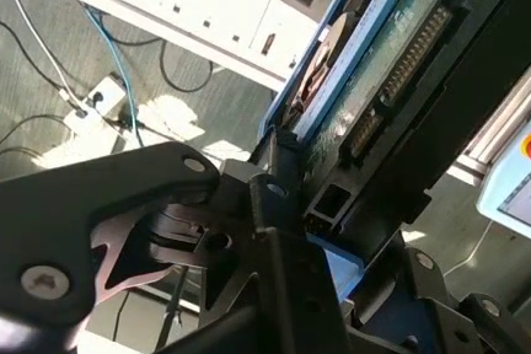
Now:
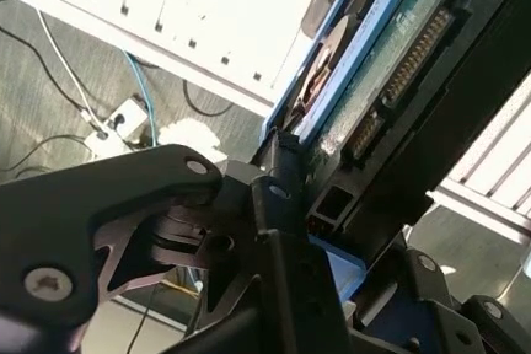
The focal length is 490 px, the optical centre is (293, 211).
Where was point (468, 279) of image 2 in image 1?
[439, 242]
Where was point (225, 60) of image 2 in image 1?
[206, 24]
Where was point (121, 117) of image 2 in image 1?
[99, 95]
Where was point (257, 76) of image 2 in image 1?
[236, 38]
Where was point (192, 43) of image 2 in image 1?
[176, 9]
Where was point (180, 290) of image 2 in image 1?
hidden
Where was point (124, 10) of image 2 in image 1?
out of view
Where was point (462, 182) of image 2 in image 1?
hidden
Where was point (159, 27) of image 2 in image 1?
out of view
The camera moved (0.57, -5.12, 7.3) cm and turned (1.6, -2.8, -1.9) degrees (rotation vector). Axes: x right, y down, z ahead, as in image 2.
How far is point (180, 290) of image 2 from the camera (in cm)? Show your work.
In image 1: hidden, so can't triangulate
Depth ~ 171.2 cm
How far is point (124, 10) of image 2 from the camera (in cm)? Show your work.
In image 1: out of view, so can't triangulate
Depth ~ 53.2 cm
